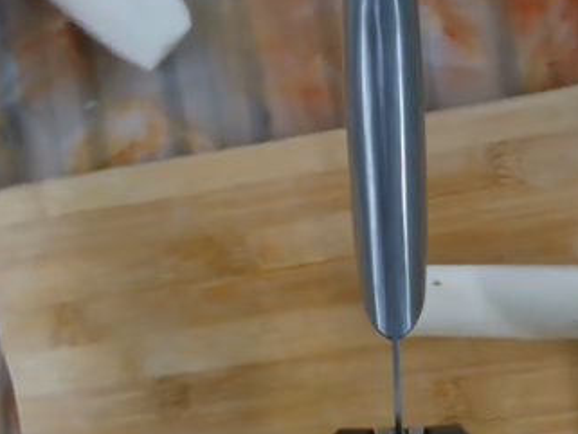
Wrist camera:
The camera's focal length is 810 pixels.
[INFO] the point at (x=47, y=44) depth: 16.6in.
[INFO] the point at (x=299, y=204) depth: 14.7in.
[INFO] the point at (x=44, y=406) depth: 15.7in.
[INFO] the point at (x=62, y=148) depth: 16.5in.
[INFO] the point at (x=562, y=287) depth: 12.6in.
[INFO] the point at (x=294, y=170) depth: 14.7in.
